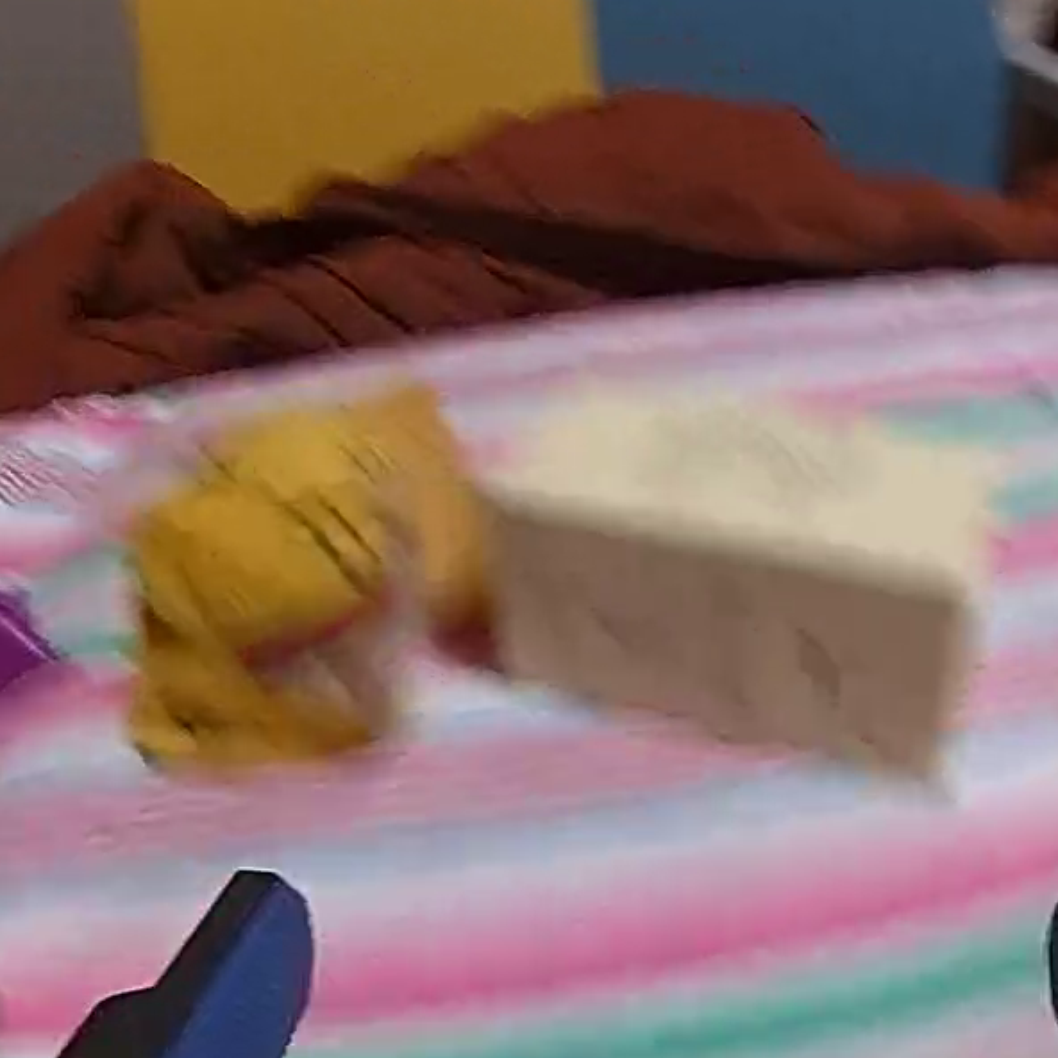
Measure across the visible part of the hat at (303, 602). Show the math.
Real size ≈ 7.2 cm
Edges: (287, 408), (316, 760)
Size in the image = √((316 − 287)² + (760 − 408)²) = 353 px
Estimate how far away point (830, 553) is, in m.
0.19
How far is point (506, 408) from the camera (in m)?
0.35
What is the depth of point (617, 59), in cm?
83.8
